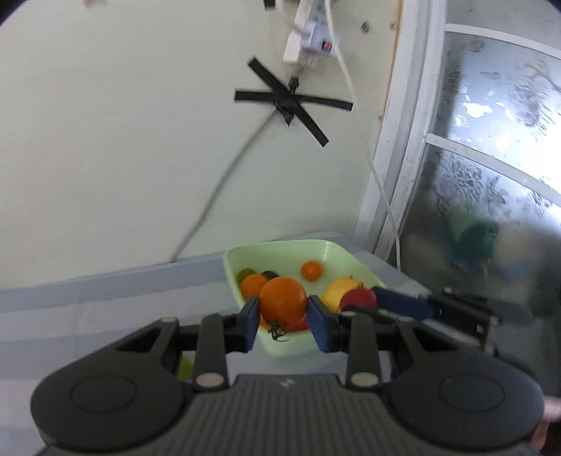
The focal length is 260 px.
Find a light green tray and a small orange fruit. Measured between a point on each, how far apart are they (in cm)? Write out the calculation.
Light green tray: pixel (337, 250), depth ≈ 37.3 cm
Small orange fruit: pixel (312, 270), depth ≈ 36.3 cm
Offset across the image ≈ 4.6 cm
Depth offset = 37.3 − 36.3 = 1.0 cm
Total distance = √(offset across the image² + depth offset²) = √(4.6² + 1.0²) = 4.7 cm
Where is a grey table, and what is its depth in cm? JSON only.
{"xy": [105, 301], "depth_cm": 26.8}
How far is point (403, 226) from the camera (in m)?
0.564
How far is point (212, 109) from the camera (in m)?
0.309
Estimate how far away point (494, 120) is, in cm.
33.2
